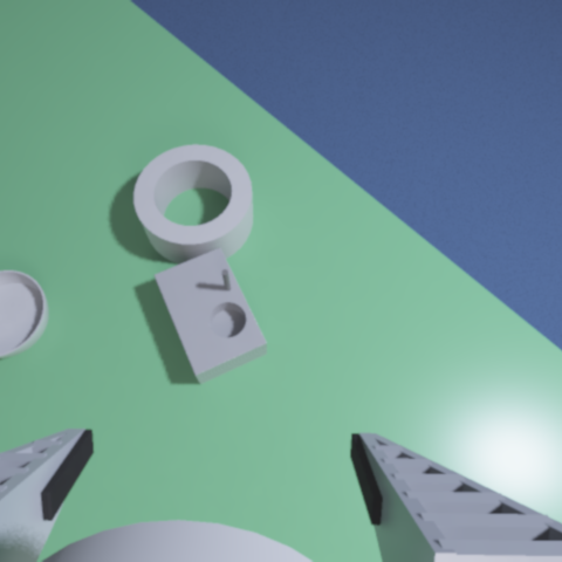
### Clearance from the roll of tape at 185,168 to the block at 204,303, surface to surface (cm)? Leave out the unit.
0.4

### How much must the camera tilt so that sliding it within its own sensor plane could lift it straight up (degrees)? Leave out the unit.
66

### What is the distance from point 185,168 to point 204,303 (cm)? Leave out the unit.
15.0

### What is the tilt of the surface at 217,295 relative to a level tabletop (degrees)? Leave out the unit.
0

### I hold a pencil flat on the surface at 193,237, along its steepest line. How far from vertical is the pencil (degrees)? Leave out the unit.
89

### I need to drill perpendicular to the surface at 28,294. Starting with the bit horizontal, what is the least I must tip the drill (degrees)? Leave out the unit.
89

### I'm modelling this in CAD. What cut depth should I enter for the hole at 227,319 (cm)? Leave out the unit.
1.9

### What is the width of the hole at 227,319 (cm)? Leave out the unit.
3.3

